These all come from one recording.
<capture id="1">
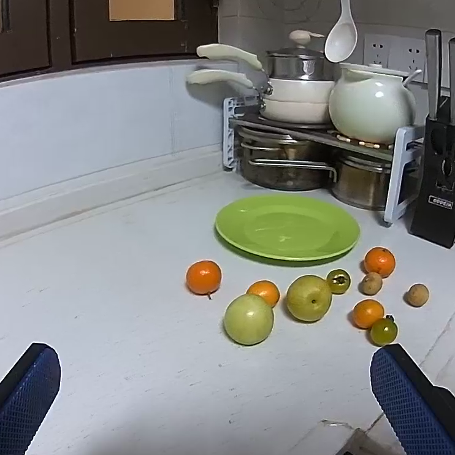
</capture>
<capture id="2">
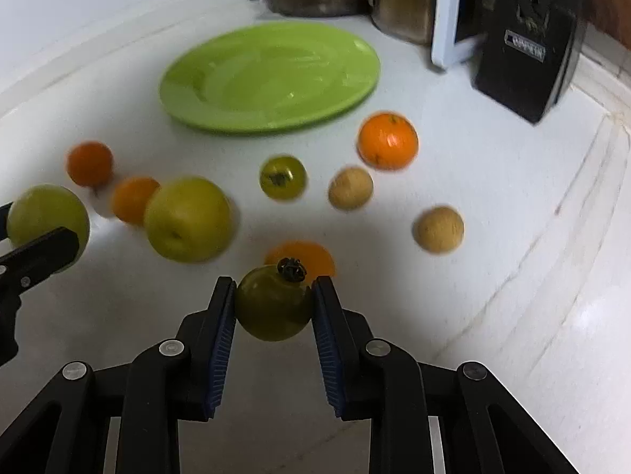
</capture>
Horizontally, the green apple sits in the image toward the left.
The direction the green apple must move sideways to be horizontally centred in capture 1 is left.
